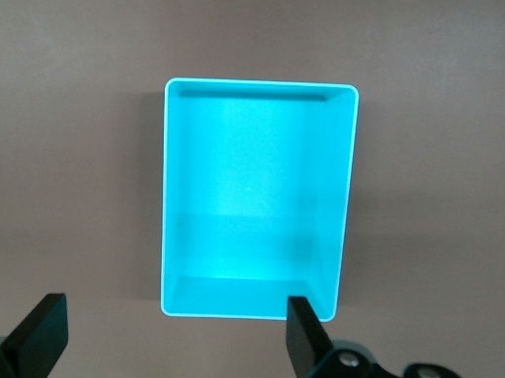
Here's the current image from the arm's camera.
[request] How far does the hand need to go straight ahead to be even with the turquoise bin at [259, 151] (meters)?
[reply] Around 0.409 meters forward.
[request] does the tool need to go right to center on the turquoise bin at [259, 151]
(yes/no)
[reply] yes
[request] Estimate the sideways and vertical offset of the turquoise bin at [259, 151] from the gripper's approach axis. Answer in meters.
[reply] It's 0.097 meters right and 0.036 meters up.
